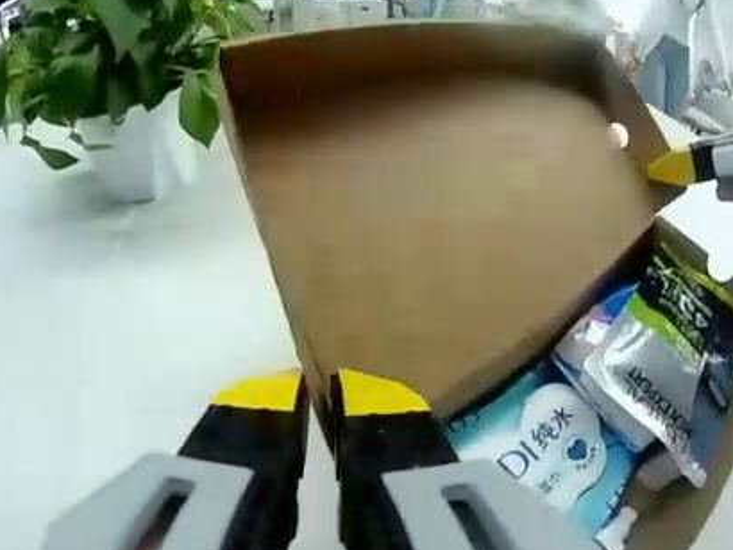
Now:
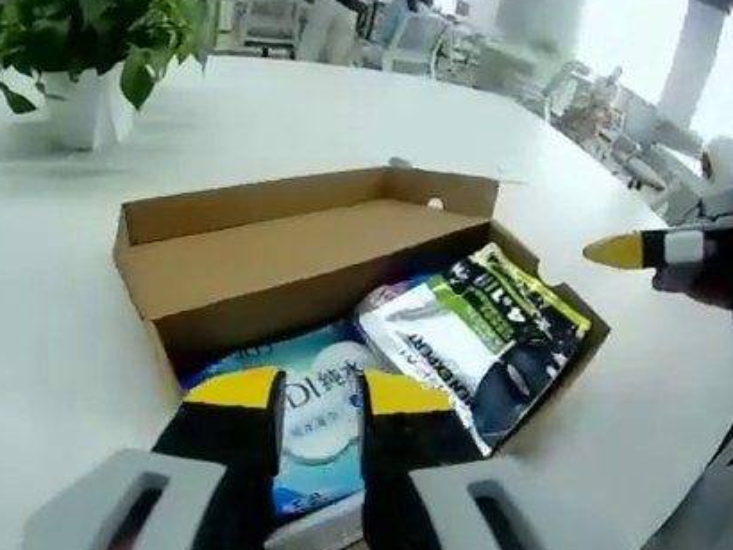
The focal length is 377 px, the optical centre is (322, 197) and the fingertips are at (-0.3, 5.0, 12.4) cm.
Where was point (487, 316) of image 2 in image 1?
[683, 330]
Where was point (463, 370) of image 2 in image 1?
[678, 397]
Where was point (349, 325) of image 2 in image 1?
[550, 366]
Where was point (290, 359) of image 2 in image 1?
[496, 421]
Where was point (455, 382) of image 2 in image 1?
[674, 412]
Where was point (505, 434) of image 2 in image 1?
[711, 452]
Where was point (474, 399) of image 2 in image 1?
[690, 425]
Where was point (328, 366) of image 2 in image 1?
[538, 420]
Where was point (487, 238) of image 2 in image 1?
[656, 239]
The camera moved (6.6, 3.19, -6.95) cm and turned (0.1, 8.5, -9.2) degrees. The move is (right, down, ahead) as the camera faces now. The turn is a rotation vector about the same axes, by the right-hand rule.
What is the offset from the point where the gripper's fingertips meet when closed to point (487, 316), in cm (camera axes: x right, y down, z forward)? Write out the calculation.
In image 1: (683, 330)
Lens distortion: too large to triangulate
Depth by eye ≈ 23.7 cm
Right of the camera ≈ 11.5 cm
Down from the camera ≈ 8.4 cm
Offset = (right, down, depth) − fingertips = (11.5, 8.4, 23.7) − (-0.3, 5.0, 12.4) = (11.8, 3.4, 11.3) cm
If I closed now, would that point be between the fingertips? no
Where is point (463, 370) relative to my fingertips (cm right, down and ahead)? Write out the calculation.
In image 1: (678, 397)
Lens distortion: too large to triangulate
Depth by eye ≈ 20.1 cm
Right of the camera ≈ 8.6 cm
Down from the camera ≈ 10.6 cm
Offset = (right, down, depth) − fingertips = (8.6, 10.6, 20.1) − (-0.3, 5.0, 12.4) = (8.9, 5.6, 7.7) cm
If I closed now, would that point be between the fingertips? no
